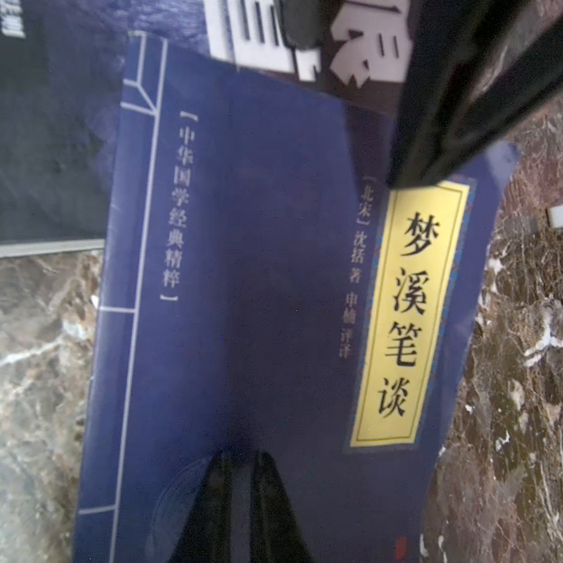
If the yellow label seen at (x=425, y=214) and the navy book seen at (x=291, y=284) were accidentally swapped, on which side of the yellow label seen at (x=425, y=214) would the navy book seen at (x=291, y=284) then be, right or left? Right
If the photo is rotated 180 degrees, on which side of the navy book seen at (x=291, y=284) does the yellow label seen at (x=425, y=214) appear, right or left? Left
